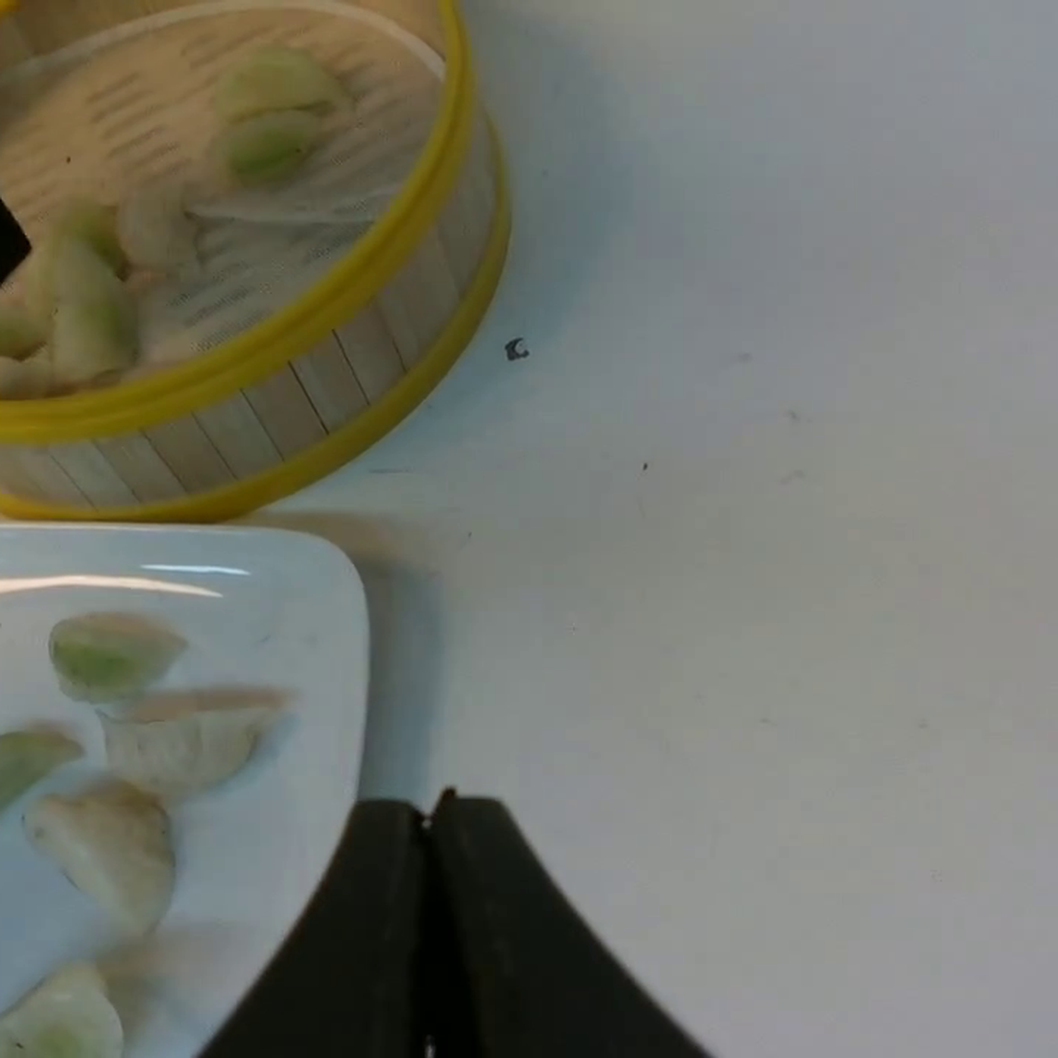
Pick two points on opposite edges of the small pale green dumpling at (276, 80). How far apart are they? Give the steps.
Real span ≈ 4.6 cm
Opposite edges: (216, 88), (330, 73)
Apparent span = √((330 − 216)² + (88 − 73)²) = 115 px
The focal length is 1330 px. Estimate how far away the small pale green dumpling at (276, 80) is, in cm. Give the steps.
Distance = focal length × real span / apparent span = 1330 × 4.6 / 115 = 53.2 cm
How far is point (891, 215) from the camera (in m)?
0.452
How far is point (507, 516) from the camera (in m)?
0.435
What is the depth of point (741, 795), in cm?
36.7
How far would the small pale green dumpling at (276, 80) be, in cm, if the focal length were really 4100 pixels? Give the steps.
Distance = focal length × real span / apparent span = 4100 × 4.6 / 115 = 164.0 cm
